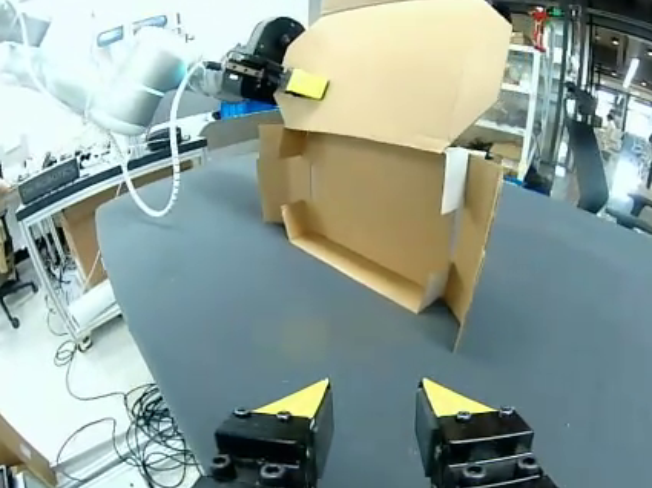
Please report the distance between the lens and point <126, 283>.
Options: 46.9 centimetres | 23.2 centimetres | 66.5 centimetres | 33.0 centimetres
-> 33.0 centimetres
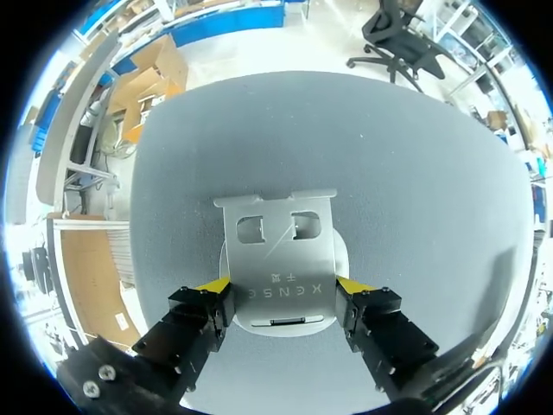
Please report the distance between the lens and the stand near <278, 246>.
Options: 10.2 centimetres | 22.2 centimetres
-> 10.2 centimetres
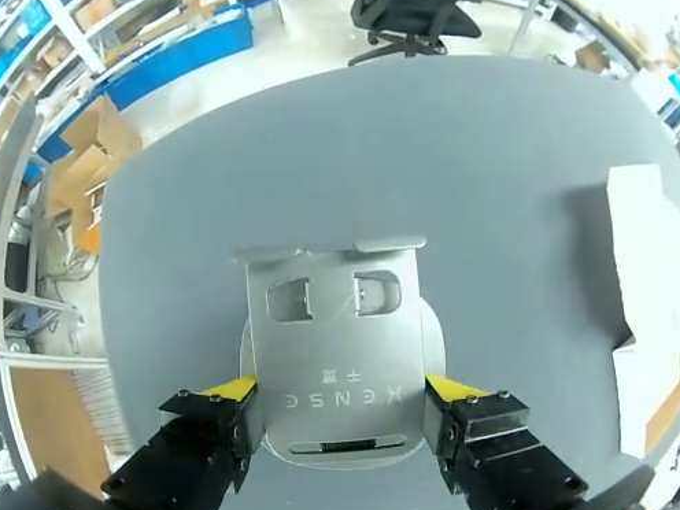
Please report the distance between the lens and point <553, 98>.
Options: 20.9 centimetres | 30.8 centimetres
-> 30.8 centimetres
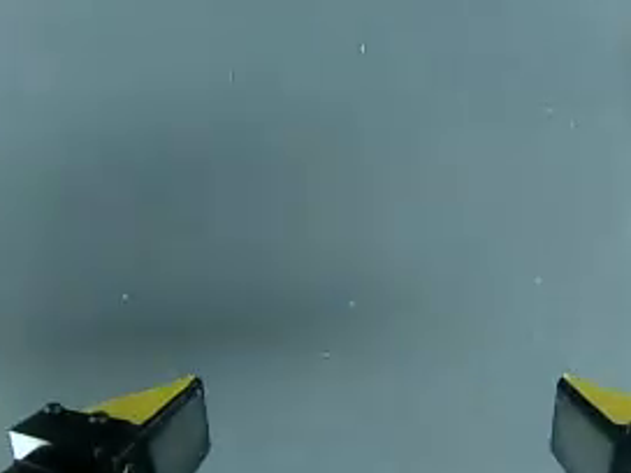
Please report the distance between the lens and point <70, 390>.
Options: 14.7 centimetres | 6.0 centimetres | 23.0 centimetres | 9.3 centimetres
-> 23.0 centimetres
